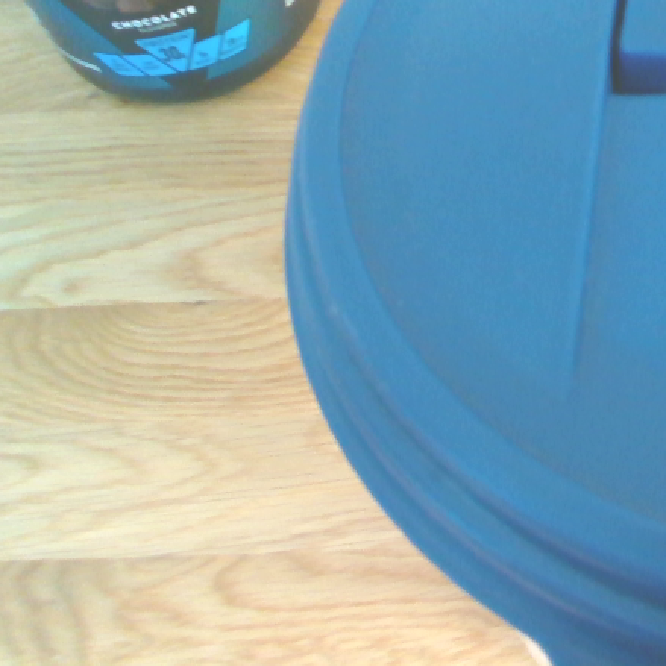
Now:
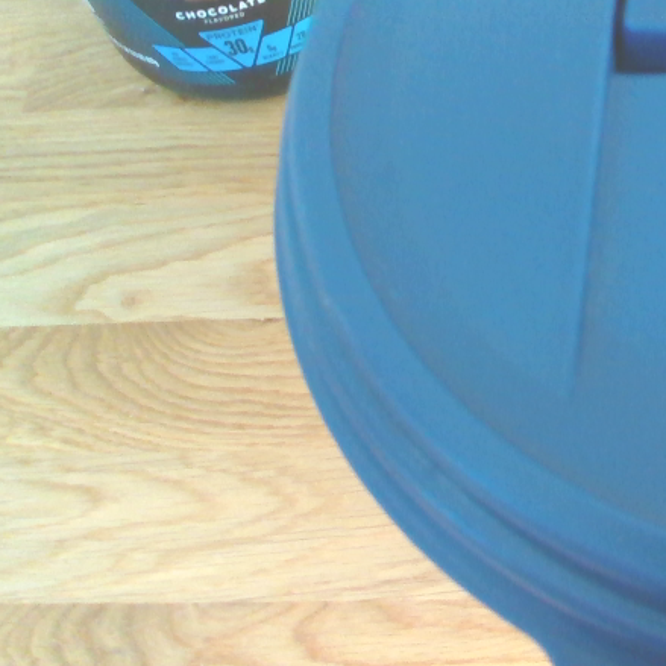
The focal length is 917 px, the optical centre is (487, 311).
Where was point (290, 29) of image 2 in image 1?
[220, 37]
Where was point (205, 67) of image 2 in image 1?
[142, 72]
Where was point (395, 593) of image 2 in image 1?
[307, 546]
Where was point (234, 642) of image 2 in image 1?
[159, 591]
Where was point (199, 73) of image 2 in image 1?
[137, 78]
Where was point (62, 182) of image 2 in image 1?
[11, 179]
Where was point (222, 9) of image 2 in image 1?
[155, 19]
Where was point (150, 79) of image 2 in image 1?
[94, 84]
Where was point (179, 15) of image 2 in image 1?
[116, 25]
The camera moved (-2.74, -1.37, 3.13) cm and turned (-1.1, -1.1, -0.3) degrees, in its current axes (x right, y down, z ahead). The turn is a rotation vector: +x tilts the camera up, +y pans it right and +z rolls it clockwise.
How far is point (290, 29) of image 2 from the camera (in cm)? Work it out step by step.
Match in image 1: (220, 37)
Lens distortion: small
Corrected for the turn = (220, 37) rotated by (1.1, 1.1, 0.3) degrees = (239, 18)
Parallax in x = 239 - 290 = -51 px
Pixels from centre = 239 - 487 = -248 px
Depth = (focal length * move right - pixels from centre * move ahead) / parallax = (917 * (-2.74) - (-248) * 3.13) / (-51) = (-2512.58 - (-776.24)) / (-51) = -1736.34 / (-51) = 34.0 cm
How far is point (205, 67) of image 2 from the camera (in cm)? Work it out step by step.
Match in image 1: (142, 72)
Lens distortion: small
Corrected for the turn = (142, 72) rotated by (1.1, 1.1, 0.3) degrees = (162, 53)
Parallax in x = 162 - 205 = -43 px
Pixels from centre = 162 - 487 = -325 px
Depth = (focal length * move right - pixels from centre * move ahead) / parallax = (917 * (-2.74) - (-325) * 3.13) / (-43) = (-2512.58 - (-1017.25)) / (-43) = -1495.33 / (-43) = 34.8 cm
